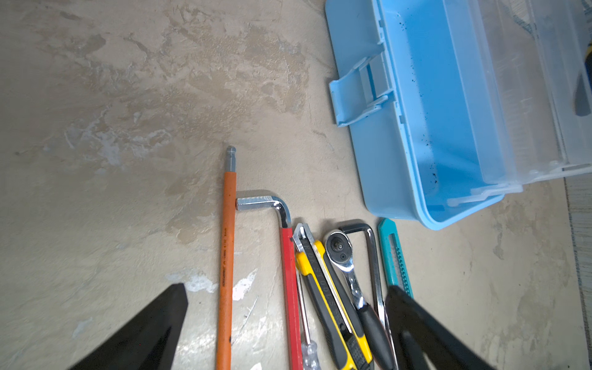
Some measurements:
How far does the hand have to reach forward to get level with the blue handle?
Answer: 12.9 cm.
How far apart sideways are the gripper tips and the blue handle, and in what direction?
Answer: Right 12.3 cm.
